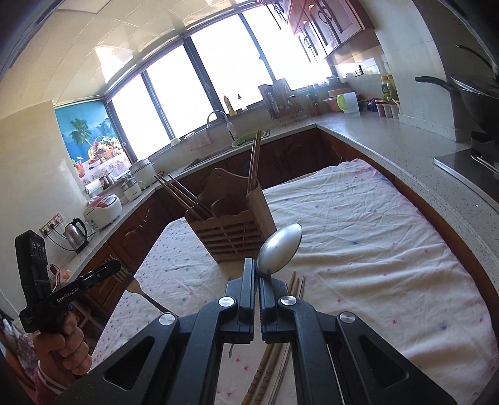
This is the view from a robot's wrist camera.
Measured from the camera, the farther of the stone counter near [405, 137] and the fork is the stone counter.
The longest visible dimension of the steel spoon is 36 mm.
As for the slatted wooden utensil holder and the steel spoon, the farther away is the slatted wooden utensil holder.
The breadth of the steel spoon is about 18 mm.
